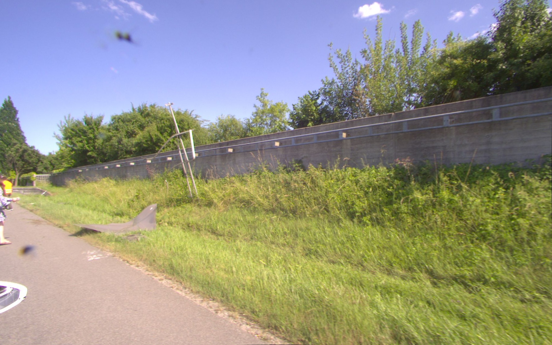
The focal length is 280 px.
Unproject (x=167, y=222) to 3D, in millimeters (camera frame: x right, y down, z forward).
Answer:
(-3712, 1459, 9641)

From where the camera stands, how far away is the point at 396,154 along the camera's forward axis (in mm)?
6960

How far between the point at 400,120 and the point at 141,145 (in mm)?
17967

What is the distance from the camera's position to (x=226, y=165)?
1154 cm

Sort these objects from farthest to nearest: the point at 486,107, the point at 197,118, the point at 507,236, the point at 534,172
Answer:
1. the point at 197,118
2. the point at 486,107
3. the point at 534,172
4. the point at 507,236

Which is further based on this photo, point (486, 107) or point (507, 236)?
point (486, 107)

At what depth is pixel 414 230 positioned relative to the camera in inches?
206

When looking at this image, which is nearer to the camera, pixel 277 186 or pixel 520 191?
pixel 520 191

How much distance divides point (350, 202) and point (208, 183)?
624 cm

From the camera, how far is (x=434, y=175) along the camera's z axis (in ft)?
19.1

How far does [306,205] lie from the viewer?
23.4 ft

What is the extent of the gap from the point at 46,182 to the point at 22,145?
558 inches

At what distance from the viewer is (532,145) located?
17.3 feet

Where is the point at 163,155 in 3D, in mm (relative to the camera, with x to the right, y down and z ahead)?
(-6121, -1149, 15344)

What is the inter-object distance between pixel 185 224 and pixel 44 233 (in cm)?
378

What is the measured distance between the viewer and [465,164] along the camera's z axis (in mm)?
5954

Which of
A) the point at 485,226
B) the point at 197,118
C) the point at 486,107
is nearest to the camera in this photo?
the point at 485,226

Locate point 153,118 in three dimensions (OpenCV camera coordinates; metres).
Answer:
(-9.65, -4.52, 22.23)

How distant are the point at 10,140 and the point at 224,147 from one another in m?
56.3

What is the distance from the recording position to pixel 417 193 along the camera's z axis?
552 cm

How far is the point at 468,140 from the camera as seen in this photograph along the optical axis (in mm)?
5937

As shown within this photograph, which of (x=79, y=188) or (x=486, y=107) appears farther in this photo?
(x=79, y=188)

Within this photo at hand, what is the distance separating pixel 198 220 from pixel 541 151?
8347 millimetres
